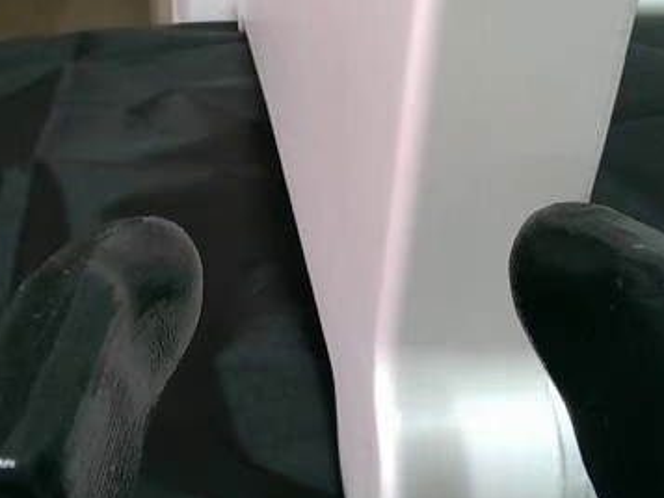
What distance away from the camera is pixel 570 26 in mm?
127

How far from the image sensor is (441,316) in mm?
152

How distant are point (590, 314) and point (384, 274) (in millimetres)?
68

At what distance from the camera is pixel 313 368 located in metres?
0.215

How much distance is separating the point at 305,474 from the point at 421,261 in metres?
0.068

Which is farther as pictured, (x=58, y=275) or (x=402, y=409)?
(x=402, y=409)

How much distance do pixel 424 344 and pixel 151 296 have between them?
81mm

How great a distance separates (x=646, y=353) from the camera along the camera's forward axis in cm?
7.3

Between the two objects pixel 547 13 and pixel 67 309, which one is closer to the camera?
pixel 67 309

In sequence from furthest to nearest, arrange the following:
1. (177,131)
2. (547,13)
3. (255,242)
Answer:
(177,131) → (255,242) → (547,13)

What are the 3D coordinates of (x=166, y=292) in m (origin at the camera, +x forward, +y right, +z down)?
(0.090, -0.020, 0.005)

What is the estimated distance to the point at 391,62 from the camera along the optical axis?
13.9 cm

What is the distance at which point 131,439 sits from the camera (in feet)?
0.254

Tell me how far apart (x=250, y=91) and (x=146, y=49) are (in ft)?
0.384

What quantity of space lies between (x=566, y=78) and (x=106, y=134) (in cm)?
28.0

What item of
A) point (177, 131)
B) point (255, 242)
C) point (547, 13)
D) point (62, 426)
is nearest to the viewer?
point (62, 426)

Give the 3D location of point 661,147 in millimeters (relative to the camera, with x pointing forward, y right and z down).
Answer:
(356, 152, -47)

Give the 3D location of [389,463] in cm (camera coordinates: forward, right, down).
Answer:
(15.3, 1.1, 4.2)

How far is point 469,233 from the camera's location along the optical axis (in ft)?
0.471

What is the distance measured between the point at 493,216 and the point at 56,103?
0.323 m

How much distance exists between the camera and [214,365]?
216mm

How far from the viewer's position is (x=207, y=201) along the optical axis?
11.89 inches
